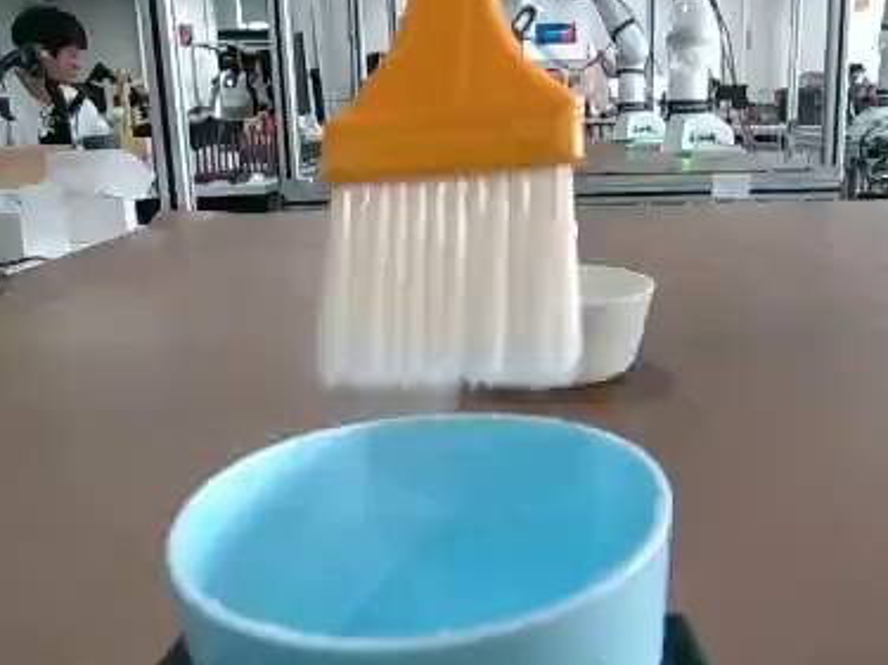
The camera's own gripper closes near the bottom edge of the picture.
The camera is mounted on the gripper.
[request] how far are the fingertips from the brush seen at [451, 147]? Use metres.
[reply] approx 0.088 m
